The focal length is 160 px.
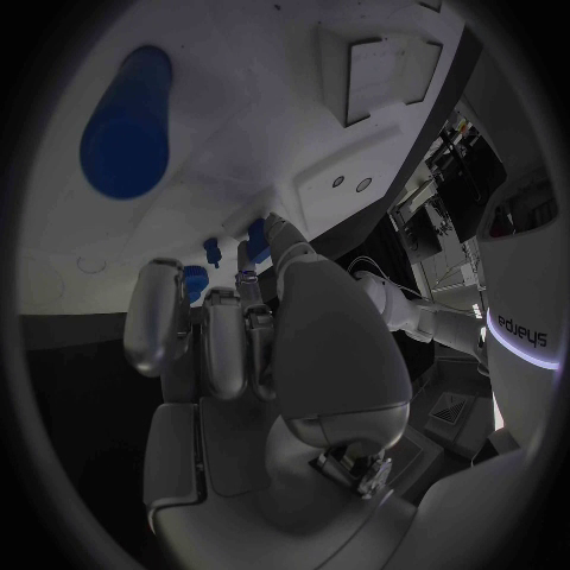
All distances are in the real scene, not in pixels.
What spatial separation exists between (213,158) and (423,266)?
11.571 ft

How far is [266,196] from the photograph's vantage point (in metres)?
0.12

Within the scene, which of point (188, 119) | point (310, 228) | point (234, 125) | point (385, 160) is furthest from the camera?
point (310, 228)

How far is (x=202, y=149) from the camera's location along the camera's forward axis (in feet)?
0.21

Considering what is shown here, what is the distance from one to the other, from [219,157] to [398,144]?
6.86 inches

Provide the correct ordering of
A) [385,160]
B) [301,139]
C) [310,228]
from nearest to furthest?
[301,139] < [385,160] < [310,228]

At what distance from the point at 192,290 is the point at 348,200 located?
210mm

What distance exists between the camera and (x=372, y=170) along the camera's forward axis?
0.464 ft

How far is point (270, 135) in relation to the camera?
3.06 inches

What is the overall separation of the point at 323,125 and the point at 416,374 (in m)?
1.55

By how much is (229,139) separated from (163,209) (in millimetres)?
54

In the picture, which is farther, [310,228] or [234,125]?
[310,228]

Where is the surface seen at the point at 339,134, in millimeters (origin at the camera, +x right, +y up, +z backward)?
(43, 89, -94)

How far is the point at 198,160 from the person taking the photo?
69mm

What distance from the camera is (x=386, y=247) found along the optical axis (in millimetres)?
1189

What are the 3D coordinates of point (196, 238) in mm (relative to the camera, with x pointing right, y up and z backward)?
(-72, 32, -124)

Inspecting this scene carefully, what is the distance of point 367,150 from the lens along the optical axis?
0.11 metres

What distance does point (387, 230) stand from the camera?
3.960 feet

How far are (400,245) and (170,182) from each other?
1.58m

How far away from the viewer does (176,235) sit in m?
0.11

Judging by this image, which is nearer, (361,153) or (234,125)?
(234,125)

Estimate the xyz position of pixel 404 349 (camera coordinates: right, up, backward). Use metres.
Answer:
(1.001, -0.423, -1.024)
